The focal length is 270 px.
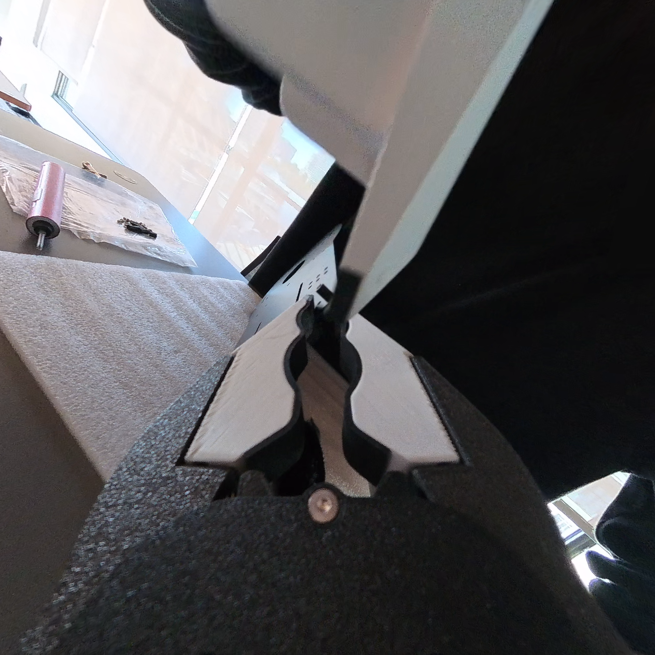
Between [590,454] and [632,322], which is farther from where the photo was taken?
[590,454]

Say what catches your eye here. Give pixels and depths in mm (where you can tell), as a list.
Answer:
- white foam sheet (106,319): 205 mm
- plastic bag (88,209): 320 mm
- pin (46,198): 254 mm
- brown table (21,407): 132 mm
- thin dark metal plate (301,280)

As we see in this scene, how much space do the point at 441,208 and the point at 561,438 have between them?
23.5 centimetres

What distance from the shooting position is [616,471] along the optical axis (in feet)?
0.769

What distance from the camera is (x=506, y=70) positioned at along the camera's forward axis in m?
0.043

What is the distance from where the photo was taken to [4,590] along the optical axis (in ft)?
0.295

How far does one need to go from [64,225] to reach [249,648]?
0.366 m

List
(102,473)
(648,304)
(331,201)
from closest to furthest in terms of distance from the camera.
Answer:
1. (102,473)
2. (648,304)
3. (331,201)

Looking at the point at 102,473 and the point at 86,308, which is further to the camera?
the point at 86,308

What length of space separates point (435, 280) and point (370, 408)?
24.0 cm

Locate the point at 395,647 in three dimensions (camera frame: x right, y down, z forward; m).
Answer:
(0.009, 0.043, 0.037)

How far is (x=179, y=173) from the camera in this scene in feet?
8.319

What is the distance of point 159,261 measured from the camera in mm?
328

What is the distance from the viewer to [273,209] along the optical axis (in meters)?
2.253

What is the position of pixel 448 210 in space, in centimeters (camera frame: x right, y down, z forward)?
(11.6, -11.2, 26.3)

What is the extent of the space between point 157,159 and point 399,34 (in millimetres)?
3422

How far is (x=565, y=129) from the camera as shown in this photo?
20.9cm

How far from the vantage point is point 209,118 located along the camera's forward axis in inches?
93.30
